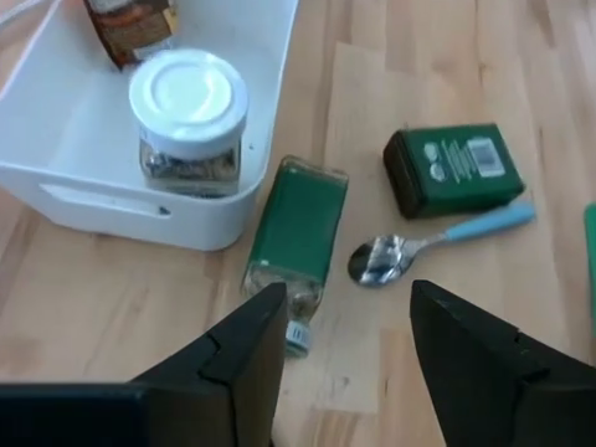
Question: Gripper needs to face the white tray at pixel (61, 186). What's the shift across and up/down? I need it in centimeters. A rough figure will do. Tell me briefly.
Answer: 12 cm to the left and 1 cm up, roughly.

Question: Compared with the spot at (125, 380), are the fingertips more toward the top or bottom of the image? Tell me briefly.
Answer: The fingertips are nearer the top of the image than the spot at (125, 380).

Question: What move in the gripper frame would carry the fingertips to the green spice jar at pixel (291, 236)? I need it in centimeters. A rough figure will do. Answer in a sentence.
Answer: In the end effector's own frame, reaching the green spice jar at pixel (291, 236) takes a move of 2 cm to the left, 2 cm down and 10 cm forward.

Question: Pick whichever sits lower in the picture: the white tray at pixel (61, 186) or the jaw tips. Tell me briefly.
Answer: In the picture, the jaw tips appear lower than the white tray at pixel (61, 186).

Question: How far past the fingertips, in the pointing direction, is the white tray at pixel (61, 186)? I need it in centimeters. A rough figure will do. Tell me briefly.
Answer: Still 7 cm.

